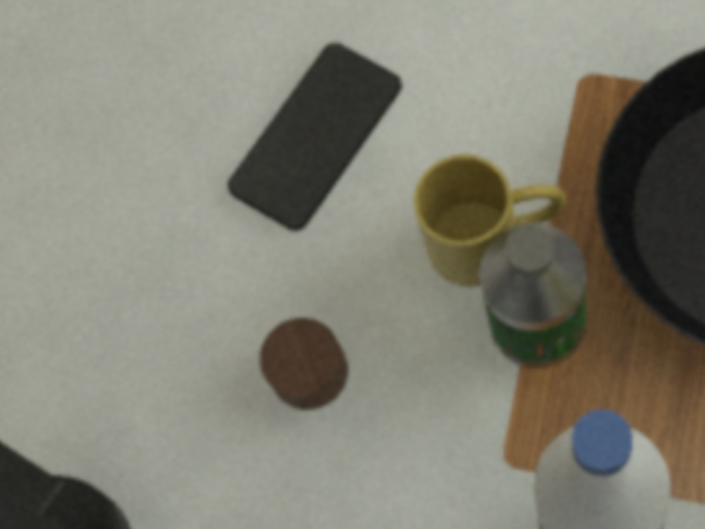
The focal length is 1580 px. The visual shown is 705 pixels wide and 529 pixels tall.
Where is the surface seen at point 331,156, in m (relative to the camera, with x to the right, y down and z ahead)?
(-0.015, -0.080, 1.162)

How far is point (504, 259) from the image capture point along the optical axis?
3.230ft

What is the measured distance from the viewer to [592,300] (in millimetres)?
1103

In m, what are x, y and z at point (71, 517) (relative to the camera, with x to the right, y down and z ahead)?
(-0.182, 0.164, 1.038)

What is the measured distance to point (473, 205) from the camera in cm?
113.7

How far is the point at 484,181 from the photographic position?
109.4 cm

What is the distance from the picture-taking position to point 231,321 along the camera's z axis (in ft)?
3.735

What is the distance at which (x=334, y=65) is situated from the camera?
1.187 metres

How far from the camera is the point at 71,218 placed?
1185mm

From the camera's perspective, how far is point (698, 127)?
113.1 centimetres

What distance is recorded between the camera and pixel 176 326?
3.751 ft
